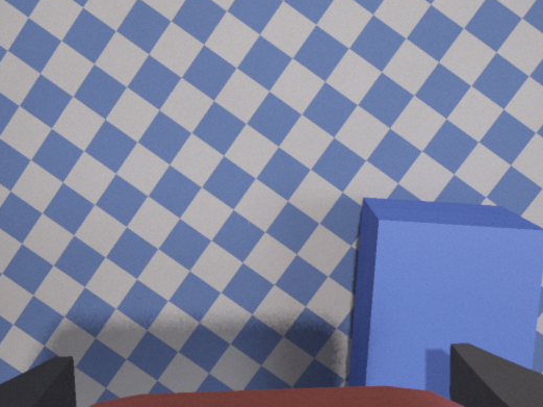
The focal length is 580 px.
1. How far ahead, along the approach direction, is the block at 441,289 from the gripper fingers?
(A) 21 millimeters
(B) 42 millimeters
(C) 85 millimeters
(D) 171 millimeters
A
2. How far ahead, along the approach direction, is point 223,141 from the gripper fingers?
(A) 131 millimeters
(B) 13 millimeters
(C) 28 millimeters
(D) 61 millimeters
D
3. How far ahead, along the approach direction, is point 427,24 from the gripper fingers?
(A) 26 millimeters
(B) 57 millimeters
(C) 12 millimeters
B
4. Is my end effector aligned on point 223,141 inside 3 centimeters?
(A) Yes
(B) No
B
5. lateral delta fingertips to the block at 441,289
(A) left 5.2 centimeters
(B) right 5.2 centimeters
B
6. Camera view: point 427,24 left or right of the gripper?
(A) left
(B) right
B
